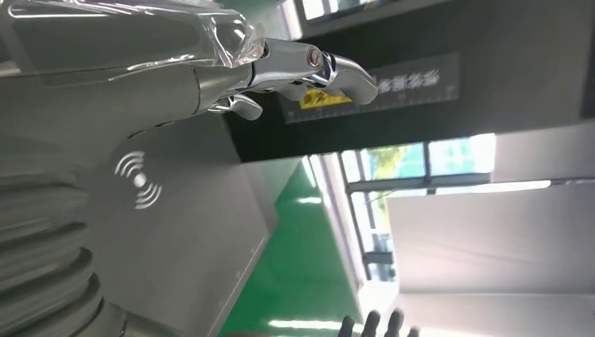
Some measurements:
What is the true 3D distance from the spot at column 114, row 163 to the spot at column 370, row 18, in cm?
25.8 centimeters
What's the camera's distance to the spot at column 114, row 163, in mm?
245 millimeters
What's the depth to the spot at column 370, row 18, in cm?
28.1 centimeters
